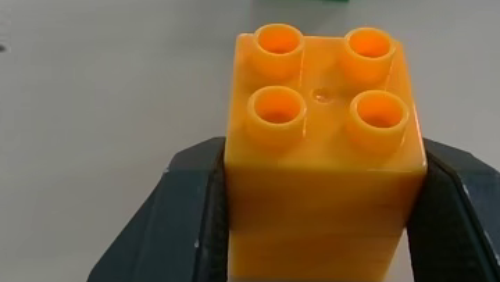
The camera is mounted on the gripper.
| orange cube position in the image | (318,149) |
